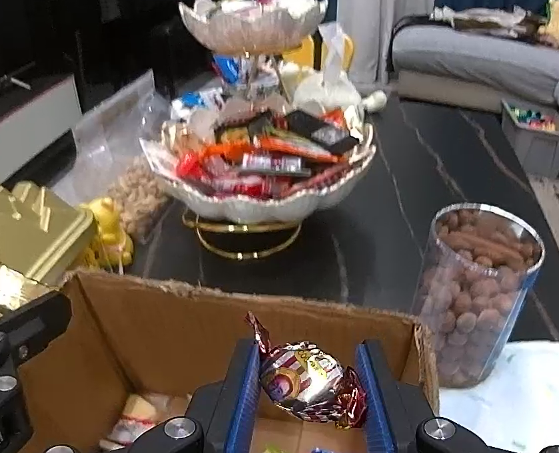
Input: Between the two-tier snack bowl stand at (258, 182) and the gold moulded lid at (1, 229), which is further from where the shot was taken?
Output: the two-tier snack bowl stand
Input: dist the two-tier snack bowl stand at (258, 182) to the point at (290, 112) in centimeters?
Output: approx. 17.5 cm
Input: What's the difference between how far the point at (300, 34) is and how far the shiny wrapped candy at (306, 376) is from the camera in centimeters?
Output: approx. 36.3 cm
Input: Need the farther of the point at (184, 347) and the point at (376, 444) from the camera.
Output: the point at (184, 347)
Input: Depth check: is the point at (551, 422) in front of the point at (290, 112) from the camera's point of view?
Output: yes
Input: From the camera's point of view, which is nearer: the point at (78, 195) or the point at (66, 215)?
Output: the point at (66, 215)
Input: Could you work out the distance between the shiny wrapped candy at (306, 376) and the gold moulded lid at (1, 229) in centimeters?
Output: approx. 32.9 cm
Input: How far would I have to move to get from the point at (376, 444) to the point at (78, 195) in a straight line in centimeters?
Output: approx. 52.5 cm
